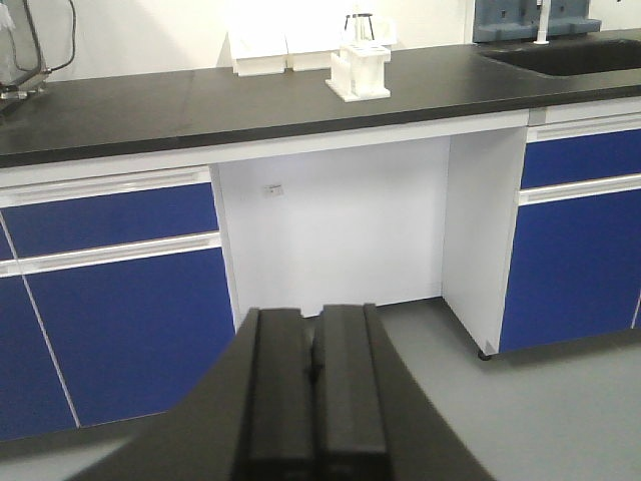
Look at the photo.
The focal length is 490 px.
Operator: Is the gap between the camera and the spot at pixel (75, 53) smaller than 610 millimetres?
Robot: no
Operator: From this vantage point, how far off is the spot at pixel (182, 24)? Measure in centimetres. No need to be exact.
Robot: 152 centimetres
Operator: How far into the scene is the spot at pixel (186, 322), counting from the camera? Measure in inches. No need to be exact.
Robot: 43 inches
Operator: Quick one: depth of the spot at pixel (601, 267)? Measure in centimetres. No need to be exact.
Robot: 123 centimetres
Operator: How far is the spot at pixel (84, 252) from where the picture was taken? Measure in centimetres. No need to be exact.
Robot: 99 centimetres
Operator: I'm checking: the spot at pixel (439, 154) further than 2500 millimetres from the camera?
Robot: no
